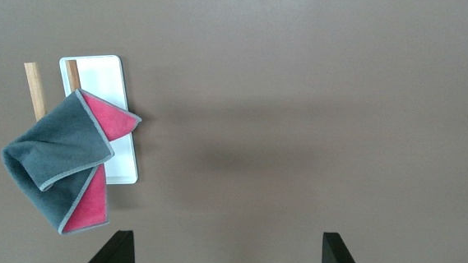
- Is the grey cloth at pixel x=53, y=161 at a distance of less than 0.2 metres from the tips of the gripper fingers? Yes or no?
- no
